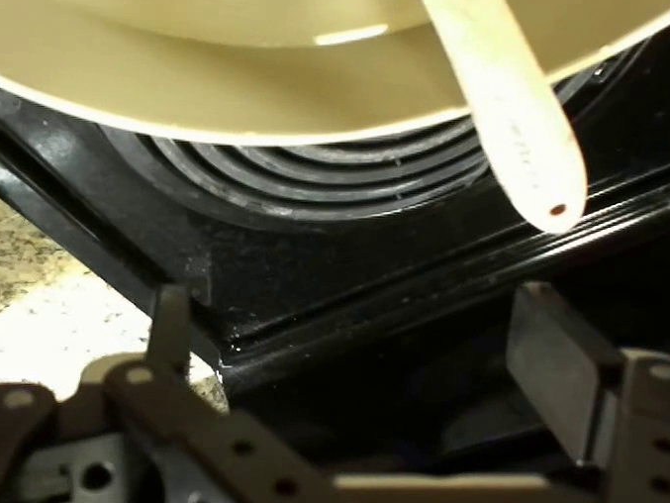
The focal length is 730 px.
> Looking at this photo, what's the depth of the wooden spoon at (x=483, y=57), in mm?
Estimated at 183 mm.
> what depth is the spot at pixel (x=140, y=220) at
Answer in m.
Estimated at 0.316 m.
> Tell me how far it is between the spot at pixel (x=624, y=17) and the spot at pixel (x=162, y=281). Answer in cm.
Looks like 22.8 cm.
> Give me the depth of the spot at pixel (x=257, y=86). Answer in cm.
I'd say 20.9 cm.
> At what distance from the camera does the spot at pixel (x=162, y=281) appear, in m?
It's about 0.352 m away.
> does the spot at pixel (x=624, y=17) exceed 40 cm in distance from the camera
no
